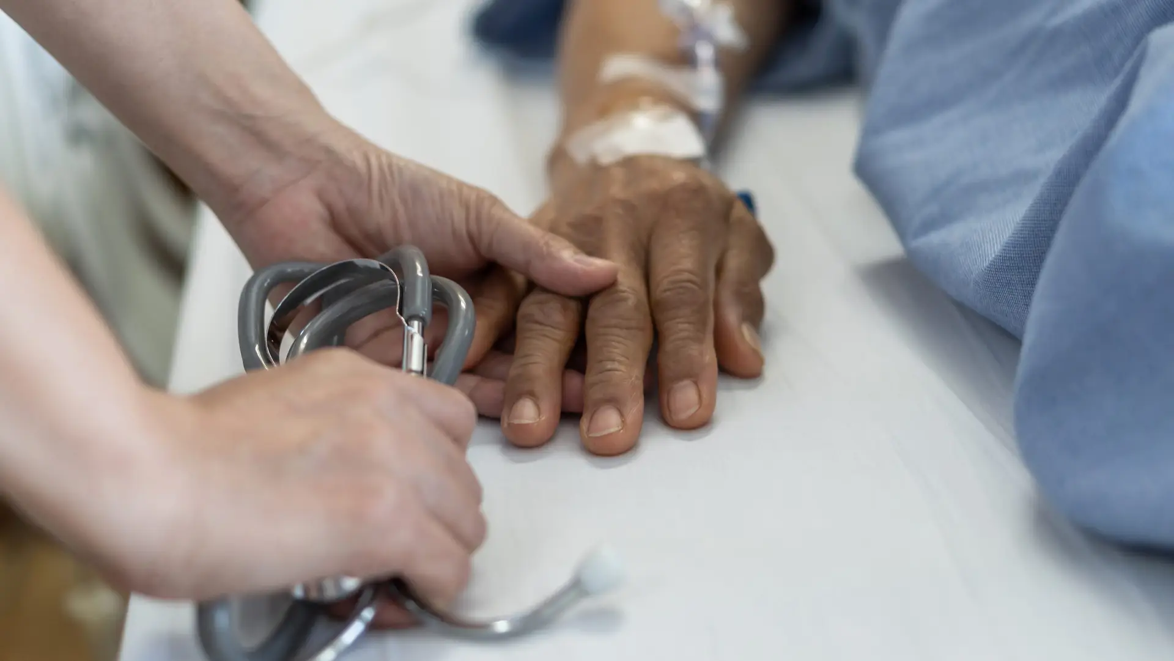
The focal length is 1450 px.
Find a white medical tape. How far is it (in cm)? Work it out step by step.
Location: (638, 136)
Opposite edges: (566, 144), (700, 132)
Apparent size = √((700 − 566)² + (144 − 132)²) = 135 px
Actual size ≈ 6.0 cm
Distance from the camera = focal length × actual size ÷ apparent size = 1450 × 6.0 ÷ 135 = 64.4 cm
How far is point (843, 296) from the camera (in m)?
0.57
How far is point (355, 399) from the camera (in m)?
0.42
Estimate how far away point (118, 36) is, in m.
0.54
